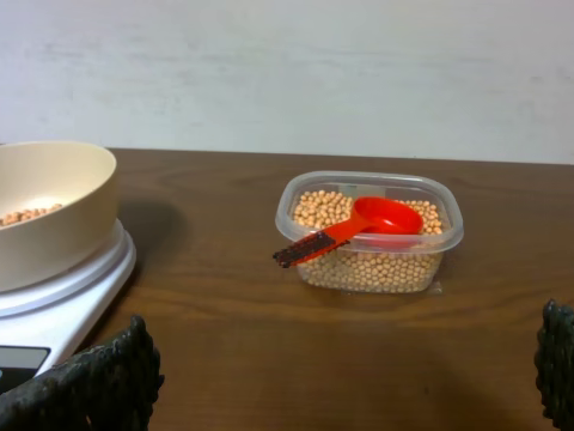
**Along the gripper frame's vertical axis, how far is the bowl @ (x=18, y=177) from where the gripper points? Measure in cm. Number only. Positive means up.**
-4.8

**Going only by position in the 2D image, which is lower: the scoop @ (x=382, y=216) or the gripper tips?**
the gripper tips

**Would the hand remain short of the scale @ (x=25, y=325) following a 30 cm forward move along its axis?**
nope

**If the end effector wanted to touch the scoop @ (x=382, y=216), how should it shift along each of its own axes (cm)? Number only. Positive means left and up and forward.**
[-3.9, -7.6, +24.6]

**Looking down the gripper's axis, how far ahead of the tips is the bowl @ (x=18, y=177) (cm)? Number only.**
26.9

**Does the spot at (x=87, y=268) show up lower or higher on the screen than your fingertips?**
higher

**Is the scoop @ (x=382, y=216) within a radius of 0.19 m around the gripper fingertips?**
nope

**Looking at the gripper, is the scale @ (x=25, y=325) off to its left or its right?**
left

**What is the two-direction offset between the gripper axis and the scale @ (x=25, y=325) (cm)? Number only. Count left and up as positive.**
[+22.7, -11.8]

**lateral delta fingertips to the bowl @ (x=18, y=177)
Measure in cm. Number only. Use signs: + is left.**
+30.2

